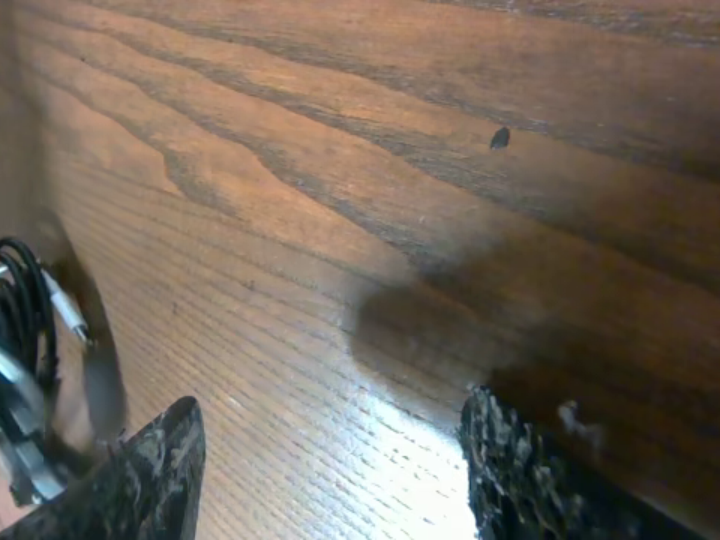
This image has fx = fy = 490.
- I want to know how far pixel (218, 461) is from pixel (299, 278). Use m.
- Looks like 0.069 m.
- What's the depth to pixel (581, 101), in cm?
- Pixel (581, 101) sits about 8.3 cm away.
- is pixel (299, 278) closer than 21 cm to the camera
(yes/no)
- Yes
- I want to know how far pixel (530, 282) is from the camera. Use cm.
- Around 9.0 cm.
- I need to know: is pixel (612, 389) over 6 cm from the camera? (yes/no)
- Yes
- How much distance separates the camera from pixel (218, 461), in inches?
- It's roughly 5.9 in from the lens.
